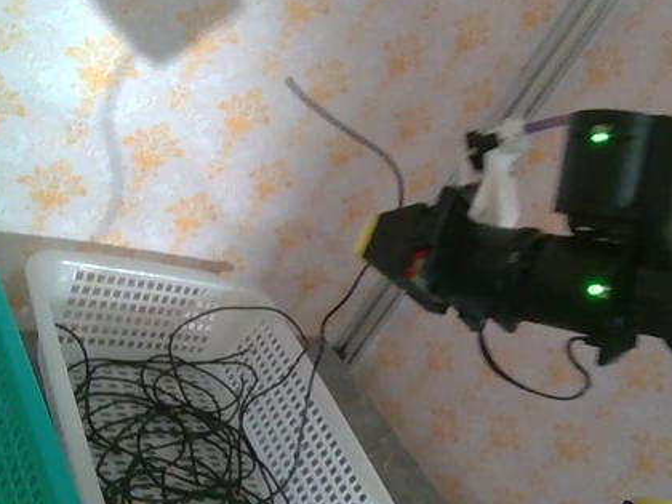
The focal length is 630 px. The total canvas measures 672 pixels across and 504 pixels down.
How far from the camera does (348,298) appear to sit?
922 millimetres

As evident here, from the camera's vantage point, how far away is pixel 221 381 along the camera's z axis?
2.347 feet

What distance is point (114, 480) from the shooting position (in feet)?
1.770

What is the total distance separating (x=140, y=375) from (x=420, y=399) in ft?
1.338

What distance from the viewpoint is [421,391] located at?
0.893m

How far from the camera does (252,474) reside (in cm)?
62.5

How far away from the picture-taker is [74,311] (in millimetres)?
630

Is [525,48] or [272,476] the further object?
[525,48]

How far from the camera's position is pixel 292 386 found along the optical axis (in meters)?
0.660

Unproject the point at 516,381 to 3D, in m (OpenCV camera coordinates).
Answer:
(0.230, 0.166, 0.779)

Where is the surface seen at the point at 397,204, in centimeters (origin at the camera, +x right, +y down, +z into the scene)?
(8.4, -6.3, 85.1)

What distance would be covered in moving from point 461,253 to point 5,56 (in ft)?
1.251

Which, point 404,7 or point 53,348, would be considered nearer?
point 53,348

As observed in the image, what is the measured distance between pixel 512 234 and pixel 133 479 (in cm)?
39.4

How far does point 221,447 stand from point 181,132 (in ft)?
1.027

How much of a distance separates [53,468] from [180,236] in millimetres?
333

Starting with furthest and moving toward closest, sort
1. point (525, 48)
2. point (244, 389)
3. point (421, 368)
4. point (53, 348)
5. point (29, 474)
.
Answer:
point (421, 368) > point (525, 48) > point (244, 389) > point (53, 348) > point (29, 474)

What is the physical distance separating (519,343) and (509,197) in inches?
16.39

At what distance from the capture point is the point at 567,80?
0.793 meters

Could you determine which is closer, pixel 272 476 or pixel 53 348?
pixel 53 348

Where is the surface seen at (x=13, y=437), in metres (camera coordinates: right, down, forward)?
(-0.223, 0.129, 0.442)

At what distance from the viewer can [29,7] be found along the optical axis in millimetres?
497

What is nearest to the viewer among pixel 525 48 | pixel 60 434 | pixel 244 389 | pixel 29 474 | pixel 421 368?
pixel 29 474
